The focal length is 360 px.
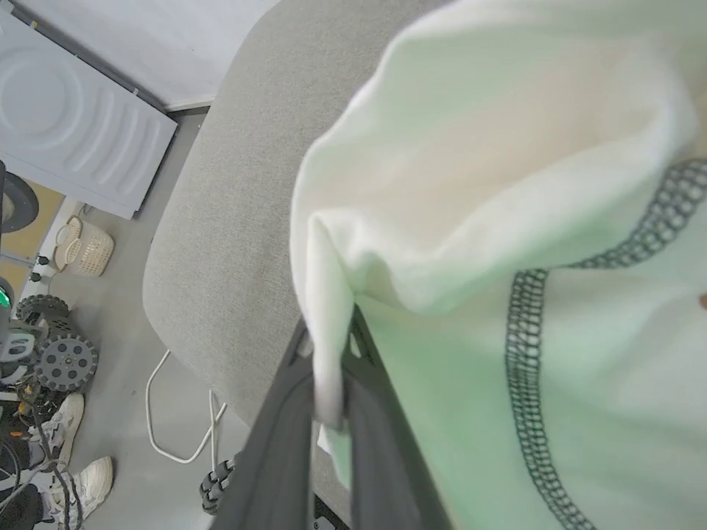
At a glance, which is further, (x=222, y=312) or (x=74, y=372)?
(x=74, y=372)

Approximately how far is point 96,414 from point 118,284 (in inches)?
18.34

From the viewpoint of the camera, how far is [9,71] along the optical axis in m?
1.067

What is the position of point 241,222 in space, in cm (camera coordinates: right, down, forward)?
(-10.4, -4.0, 33.5)

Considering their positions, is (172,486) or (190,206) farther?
(172,486)

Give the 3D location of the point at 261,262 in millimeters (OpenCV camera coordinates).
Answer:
(-78, -2, 304)

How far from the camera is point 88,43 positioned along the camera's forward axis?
1.162 m

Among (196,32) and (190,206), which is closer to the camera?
(190,206)

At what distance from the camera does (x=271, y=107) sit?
375 millimetres

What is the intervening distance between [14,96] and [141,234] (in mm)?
587

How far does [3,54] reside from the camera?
1046mm

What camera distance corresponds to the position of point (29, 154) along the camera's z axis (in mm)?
1137

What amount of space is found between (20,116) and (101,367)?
0.889 m

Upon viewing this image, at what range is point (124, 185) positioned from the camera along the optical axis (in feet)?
4.387

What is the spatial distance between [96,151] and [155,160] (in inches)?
7.88

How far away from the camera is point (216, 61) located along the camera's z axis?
1.039m

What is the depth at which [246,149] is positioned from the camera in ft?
1.224

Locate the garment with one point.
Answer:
(453, 147)
